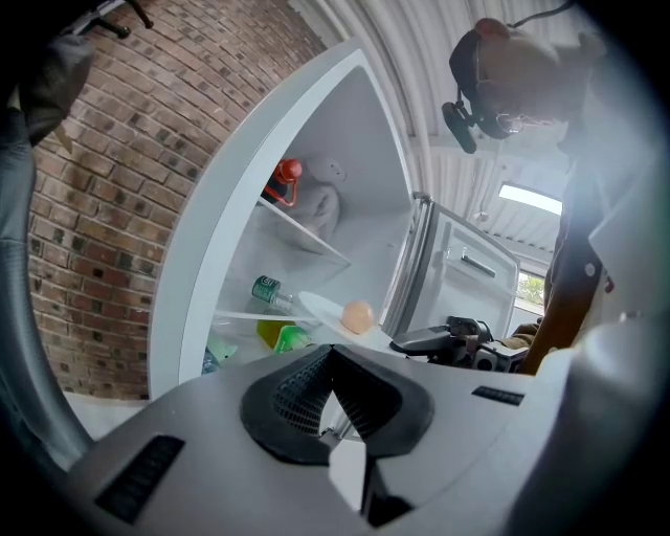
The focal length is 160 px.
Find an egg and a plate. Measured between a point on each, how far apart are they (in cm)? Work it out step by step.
Egg: at (358, 315), depth ≈ 19.1 cm
Plate: at (316, 307), depth ≈ 18.0 cm
Offset across the image ≈ 5.3 cm
Depth offset = 19.1 - 18.0 = 1.1 cm
Total distance = √(offset across the image² + depth offset²) = √(5.3² + 1.1²) = 5.4 cm
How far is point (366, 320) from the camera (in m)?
0.192
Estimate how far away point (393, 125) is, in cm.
22.9
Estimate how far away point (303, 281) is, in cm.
60.9
